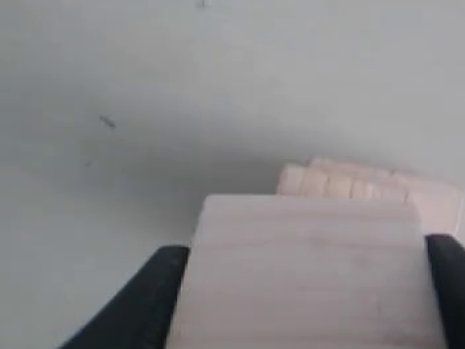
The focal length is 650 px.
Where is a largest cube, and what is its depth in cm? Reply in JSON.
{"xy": [305, 345], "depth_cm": 9.9}
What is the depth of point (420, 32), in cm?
42.0
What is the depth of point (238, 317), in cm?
10.2
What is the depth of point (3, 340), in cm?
44.8
